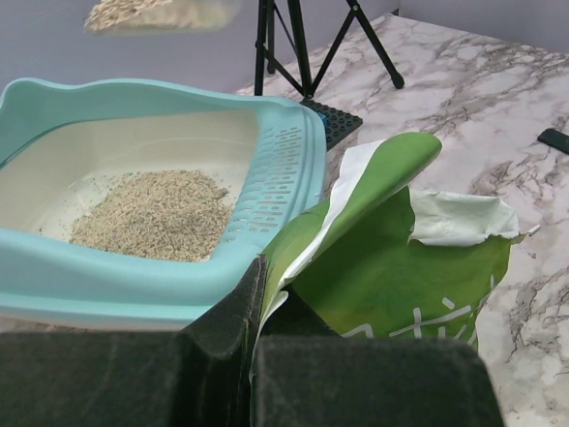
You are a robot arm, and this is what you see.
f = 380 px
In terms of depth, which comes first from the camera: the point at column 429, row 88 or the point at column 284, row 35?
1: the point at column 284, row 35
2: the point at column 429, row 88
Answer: 2: the point at column 429, row 88
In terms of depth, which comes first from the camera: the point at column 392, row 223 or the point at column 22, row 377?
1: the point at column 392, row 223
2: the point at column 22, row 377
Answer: 2: the point at column 22, row 377
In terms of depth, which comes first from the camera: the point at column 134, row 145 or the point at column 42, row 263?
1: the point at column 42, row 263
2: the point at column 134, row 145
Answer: 1: the point at column 42, row 263
